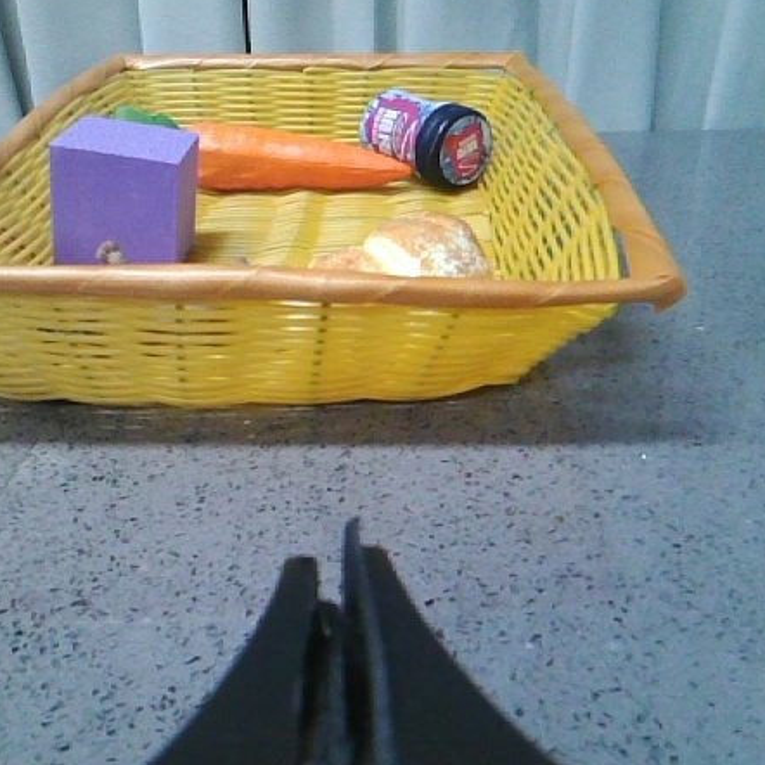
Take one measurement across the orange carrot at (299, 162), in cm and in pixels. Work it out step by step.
Actual size ~ 3.3 cm
Edges: (299, 134), (299, 189)
Apparent size = 189 - 134 = 55 px
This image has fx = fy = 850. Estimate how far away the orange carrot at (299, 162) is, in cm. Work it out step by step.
Depth = focal length * actual size / apparent size = 850 * 3.3 / 55 = 51.0 cm
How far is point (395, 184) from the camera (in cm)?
54.0
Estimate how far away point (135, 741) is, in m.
0.19
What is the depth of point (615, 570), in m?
0.23
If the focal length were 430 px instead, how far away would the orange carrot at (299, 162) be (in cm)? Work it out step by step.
Depth = focal length * actual size / apparent size = 430 * 3.3 / 55 = 25.8 cm
